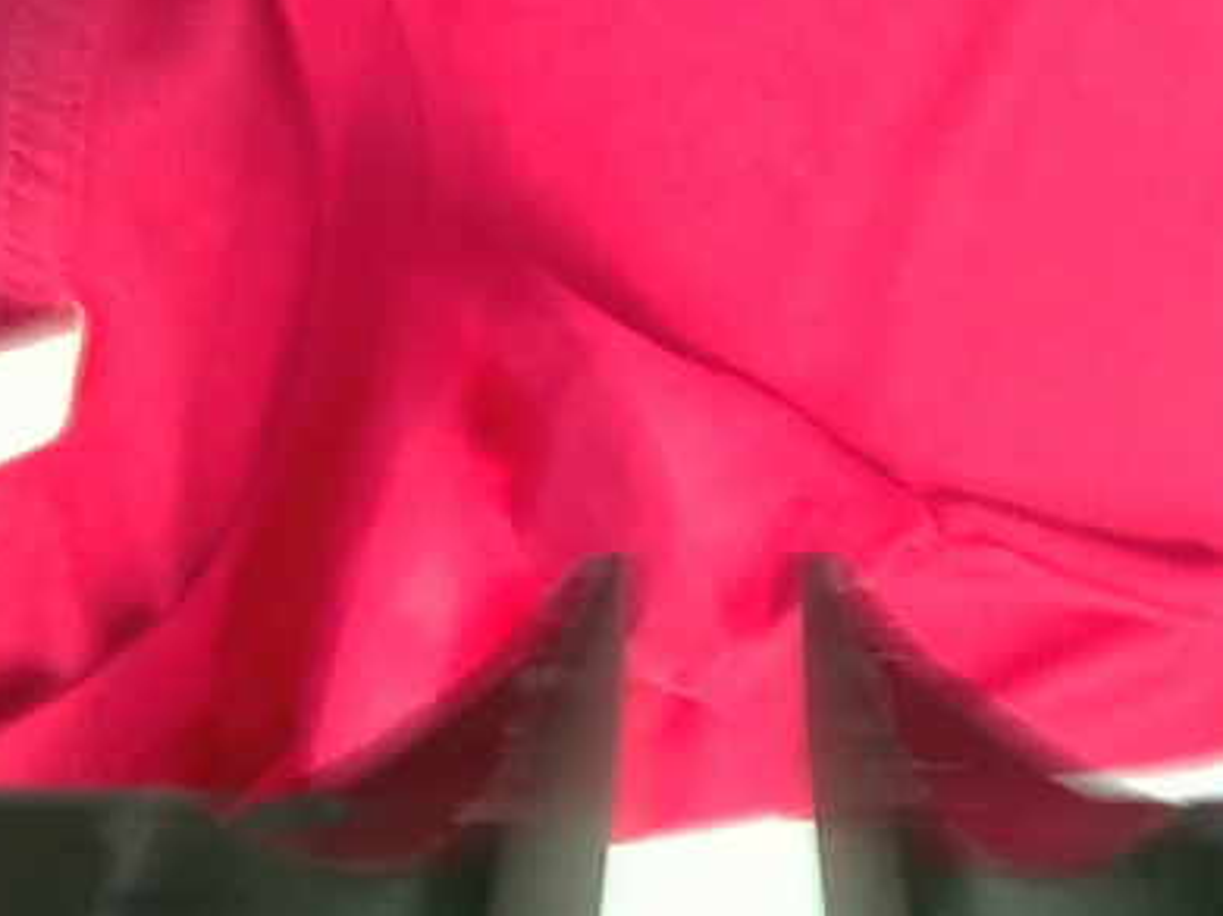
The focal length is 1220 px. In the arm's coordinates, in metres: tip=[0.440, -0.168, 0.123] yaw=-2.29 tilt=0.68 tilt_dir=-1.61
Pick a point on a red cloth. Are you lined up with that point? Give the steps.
Red cloth: pixel (1070, 152)
Going straight down, the gripper lands at: (417, 308)
Offset right in the image ≈ 0.166 m
Offset up in the image ≈ 0.007 m
Image right, in the arm's axes = (cos(yaw), sin(yaw)) = (cos(-2.29), sin(-2.29)) = (-0.659, -0.752)
Image up, in the arm's axes = (-sin(yaw), cos(yaw)) = (0.752, -0.659)
Move = offset right * image right + offset up * image up = 0.166 * (-0.659, -0.752) + 0.007 * (0.752, -0.659) = (-0.104, -0.129) m
New position = tip + move = (0.440, -0.168) + (-0.104, -0.129) = (0.336, -0.297) m
Length of the move = sqrt((-0.104)^2 + (-0.129)^2) = 0.166 m
Lined up (within 0.02 m)? 0.166 >= 0.02, so no
